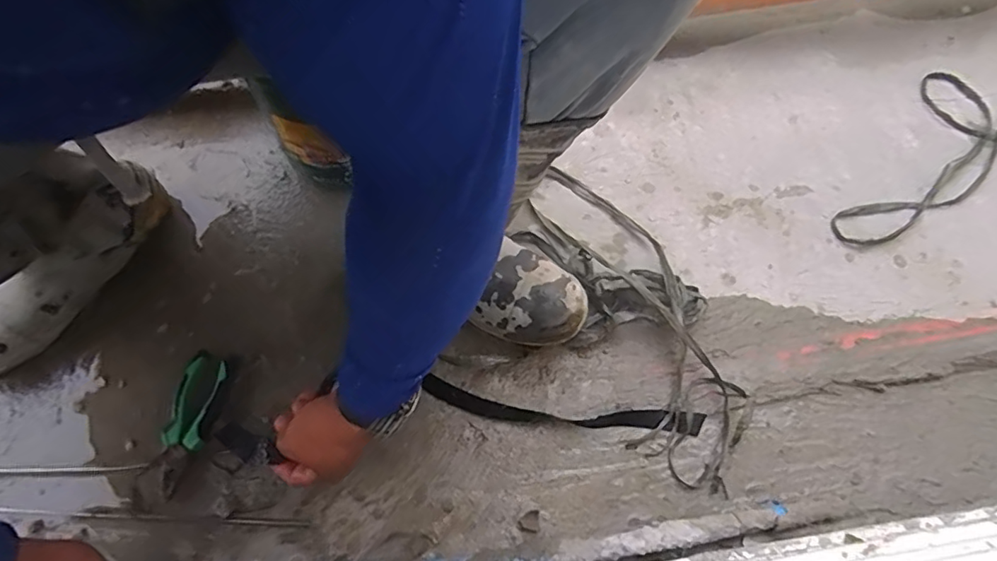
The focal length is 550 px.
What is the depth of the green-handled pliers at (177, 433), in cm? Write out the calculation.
Edges: (217, 356), (149, 510)
True span across the view ≈ 18.5 cm
Span in pixels = √((217 - 149)² + (510 - 356)²) = 168 px
Distance from the camera = focal length · true span / span in pixels = 550 · 18.5 / 168 = 60.6 cm
